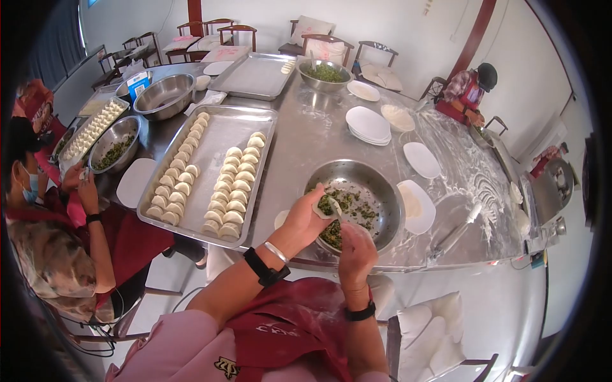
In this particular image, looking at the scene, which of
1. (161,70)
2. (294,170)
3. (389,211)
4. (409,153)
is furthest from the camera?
(161,70)

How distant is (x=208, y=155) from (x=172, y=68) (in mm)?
906

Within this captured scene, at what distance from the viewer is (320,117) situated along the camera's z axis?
76.2 centimetres

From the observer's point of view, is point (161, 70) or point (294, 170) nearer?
point (294, 170)

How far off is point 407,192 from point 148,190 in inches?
32.46

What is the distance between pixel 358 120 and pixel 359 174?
0.271 metres

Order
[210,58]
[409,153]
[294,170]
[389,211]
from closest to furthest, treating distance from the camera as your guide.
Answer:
1. [389,211]
2. [294,170]
3. [409,153]
4. [210,58]

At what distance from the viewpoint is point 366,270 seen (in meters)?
0.308

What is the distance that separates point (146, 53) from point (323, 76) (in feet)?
9.128

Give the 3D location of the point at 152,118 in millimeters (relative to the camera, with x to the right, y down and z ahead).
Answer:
(-659, -287, 646)

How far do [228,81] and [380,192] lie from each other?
33.52 inches

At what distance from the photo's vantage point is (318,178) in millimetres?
538

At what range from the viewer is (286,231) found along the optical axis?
1.047 ft

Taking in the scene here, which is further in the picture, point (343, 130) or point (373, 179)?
point (343, 130)

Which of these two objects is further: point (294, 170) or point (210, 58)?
point (210, 58)

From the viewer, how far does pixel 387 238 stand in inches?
17.59

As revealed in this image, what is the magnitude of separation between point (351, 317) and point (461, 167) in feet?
3.173

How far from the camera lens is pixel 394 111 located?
816 millimetres

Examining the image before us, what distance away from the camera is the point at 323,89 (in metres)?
0.880

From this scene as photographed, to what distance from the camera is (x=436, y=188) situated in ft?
2.144

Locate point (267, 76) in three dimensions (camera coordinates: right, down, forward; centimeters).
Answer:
(-17.6, -56.0, 90.8)

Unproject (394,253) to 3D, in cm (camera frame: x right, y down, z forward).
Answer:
(27.1, 20.5, 49.3)

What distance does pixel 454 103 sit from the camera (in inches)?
43.36
